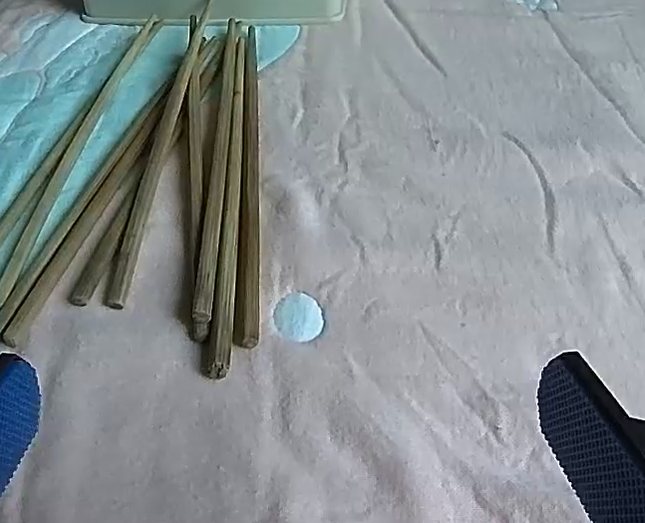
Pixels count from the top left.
From where this photo was taken, how far away is the surface at (45, 272) (inches)? Use a full sentence.
The camera sees the surface at (45, 272) at a depth of 9.6 in.
If you stretched a string from the surface at (468, 368) straight to the surface at (433, 401), how long would it be (inches)? Use a full sentence.
Going straight from the surface at (468, 368) to the surface at (433, 401) covers 0.8 in.
please estimate depth for the surface at (246, 149)
Answer in inches. Use a full sentence.
The camera sees the surface at (246, 149) at a depth of 11.5 in.
